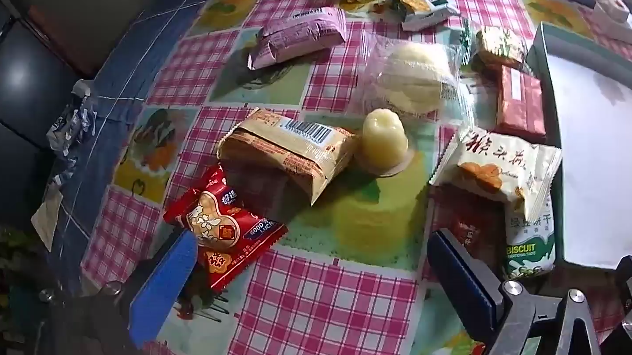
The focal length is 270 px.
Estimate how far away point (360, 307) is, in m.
0.163
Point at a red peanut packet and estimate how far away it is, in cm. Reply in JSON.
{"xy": [232, 236], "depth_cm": 18.0}
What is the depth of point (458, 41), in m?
0.232
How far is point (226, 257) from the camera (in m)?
0.186
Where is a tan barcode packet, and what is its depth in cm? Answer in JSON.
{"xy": [313, 153], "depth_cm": 18.4}
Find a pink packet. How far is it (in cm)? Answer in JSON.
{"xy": [320, 27], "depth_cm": 24.3}
